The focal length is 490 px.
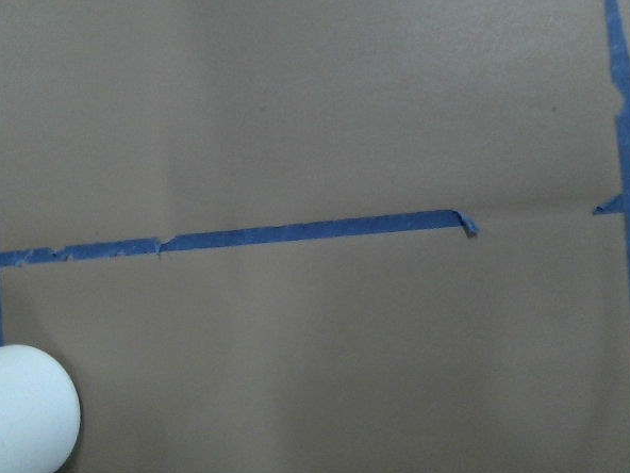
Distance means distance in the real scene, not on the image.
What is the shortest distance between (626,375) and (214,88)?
0.923 ft

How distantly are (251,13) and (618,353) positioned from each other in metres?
0.281

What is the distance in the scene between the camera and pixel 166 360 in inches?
12.22

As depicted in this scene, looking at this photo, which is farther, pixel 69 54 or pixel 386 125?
pixel 69 54

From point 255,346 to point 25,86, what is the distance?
0.235m

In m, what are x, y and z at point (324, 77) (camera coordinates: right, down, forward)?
(0.005, -0.093, 0.289)

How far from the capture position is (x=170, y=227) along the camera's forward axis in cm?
31.0

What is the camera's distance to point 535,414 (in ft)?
0.858

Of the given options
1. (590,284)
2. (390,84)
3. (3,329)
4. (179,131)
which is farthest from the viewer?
(3,329)

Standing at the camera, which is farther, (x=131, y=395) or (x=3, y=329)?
(x=3, y=329)

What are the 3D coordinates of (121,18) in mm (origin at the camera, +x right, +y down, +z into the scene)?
(-125, -141, 319)

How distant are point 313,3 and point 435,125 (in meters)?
0.103

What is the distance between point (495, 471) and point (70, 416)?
256 mm

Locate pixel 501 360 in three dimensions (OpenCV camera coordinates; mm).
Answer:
(101, 67, 266)

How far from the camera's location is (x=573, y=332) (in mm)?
258

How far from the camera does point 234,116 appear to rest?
0.988 ft

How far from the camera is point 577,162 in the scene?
0.258 m

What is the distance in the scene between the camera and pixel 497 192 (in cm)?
26.7

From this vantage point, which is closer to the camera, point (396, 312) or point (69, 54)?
point (396, 312)

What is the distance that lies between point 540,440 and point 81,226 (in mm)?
303

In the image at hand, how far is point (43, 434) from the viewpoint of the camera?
11.34 inches

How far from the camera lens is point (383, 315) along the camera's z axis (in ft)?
0.919

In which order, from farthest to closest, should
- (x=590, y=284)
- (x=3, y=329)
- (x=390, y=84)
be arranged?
(x=3, y=329), (x=390, y=84), (x=590, y=284)
